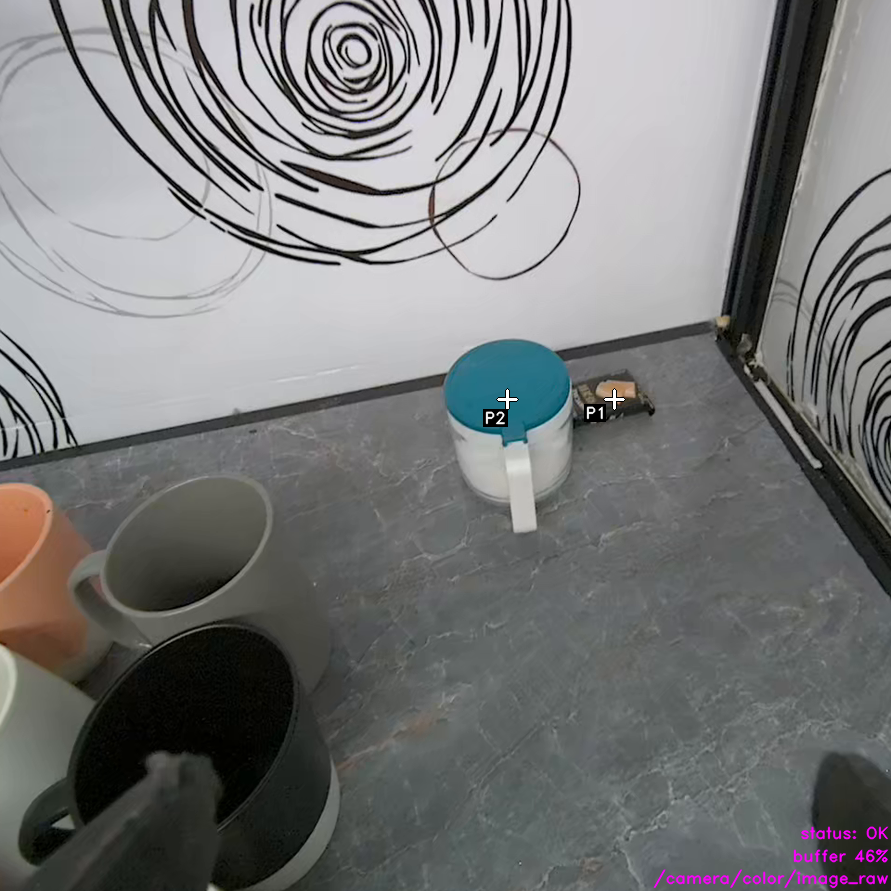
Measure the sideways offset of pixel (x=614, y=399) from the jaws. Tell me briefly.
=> 8.2 cm to the right.
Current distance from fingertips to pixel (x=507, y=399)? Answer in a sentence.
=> Distance is 31.6 cm.
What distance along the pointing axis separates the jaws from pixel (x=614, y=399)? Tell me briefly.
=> 38.8 cm or so.
